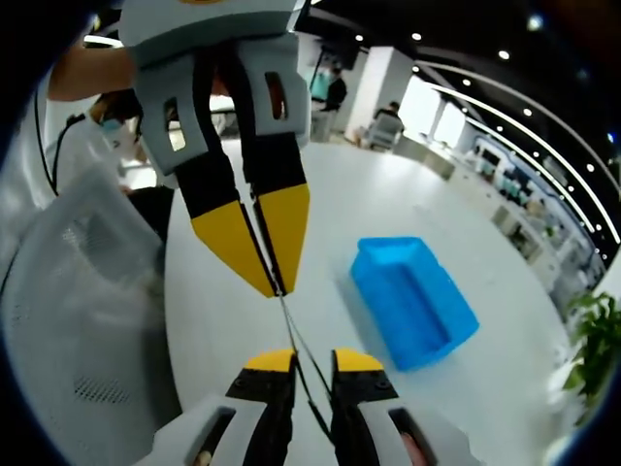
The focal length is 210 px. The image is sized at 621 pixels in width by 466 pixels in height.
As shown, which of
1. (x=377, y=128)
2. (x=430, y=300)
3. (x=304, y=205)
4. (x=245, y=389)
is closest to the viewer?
(x=245, y=389)

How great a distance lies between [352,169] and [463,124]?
18.792 feet

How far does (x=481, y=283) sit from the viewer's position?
0.35m

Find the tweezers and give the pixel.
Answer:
[292, 331]

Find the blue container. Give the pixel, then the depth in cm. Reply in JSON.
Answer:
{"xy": [412, 302], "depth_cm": 27.3}

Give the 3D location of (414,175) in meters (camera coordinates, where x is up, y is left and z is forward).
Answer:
(0.308, -0.443, 0.781)

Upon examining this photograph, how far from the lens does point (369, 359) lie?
8.6 centimetres

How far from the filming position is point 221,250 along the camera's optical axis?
8.3cm

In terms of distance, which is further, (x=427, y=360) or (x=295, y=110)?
(x=427, y=360)

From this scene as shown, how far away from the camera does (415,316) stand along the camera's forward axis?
0.26 m

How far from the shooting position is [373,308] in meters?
0.24

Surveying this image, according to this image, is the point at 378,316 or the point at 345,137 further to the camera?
the point at 345,137

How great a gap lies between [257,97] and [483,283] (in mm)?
533

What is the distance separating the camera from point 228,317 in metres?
0.20

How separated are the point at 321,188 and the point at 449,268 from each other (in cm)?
33.5

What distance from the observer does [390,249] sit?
30.2cm

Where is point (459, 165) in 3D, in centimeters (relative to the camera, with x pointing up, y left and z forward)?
(106.8, -194.3, 206.5)

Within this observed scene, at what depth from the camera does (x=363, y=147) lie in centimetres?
251.8

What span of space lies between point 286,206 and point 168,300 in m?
0.21
